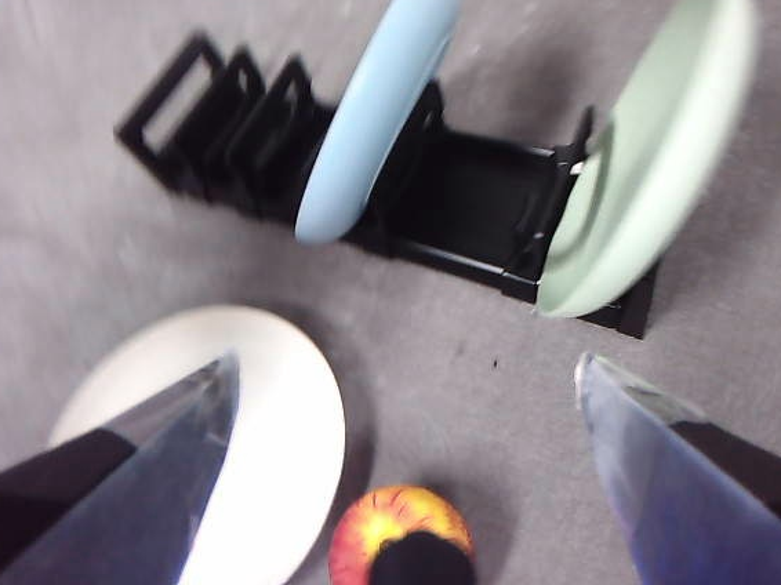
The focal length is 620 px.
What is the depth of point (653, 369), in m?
0.378
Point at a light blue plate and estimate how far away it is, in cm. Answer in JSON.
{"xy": [402, 60], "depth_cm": 30.6}
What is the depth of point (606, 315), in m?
0.386
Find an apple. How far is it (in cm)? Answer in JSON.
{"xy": [392, 515], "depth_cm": 31.2}
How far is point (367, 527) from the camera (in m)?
0.312
